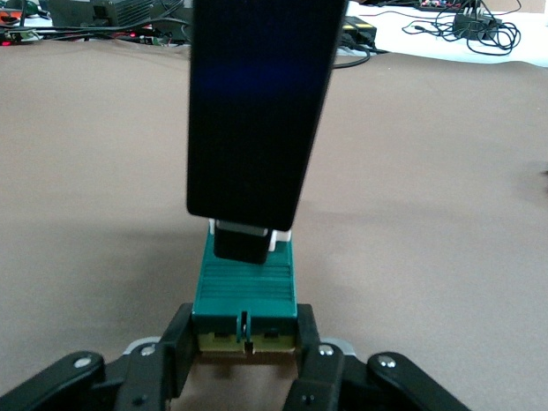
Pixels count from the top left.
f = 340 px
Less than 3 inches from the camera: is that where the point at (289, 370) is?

Nope.

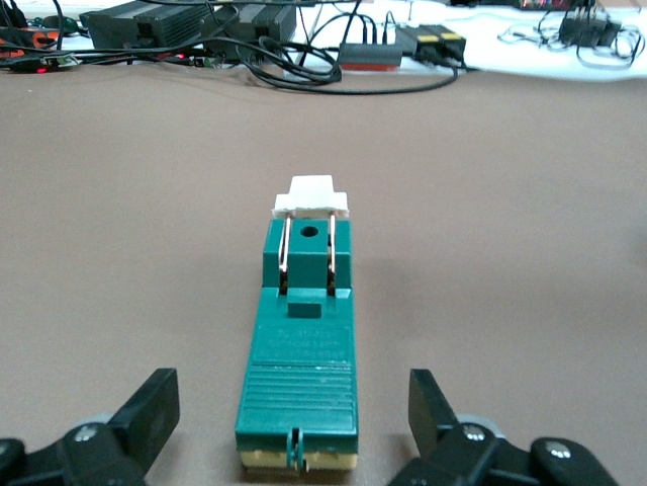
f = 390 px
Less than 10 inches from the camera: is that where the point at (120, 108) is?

Nope.

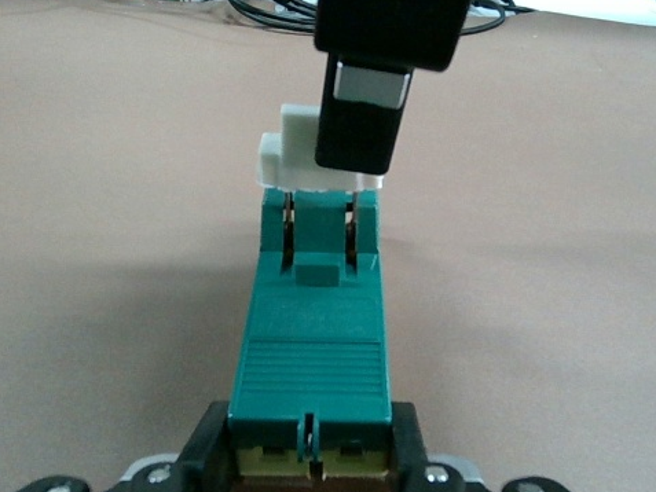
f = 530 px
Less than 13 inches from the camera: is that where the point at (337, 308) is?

Yep.

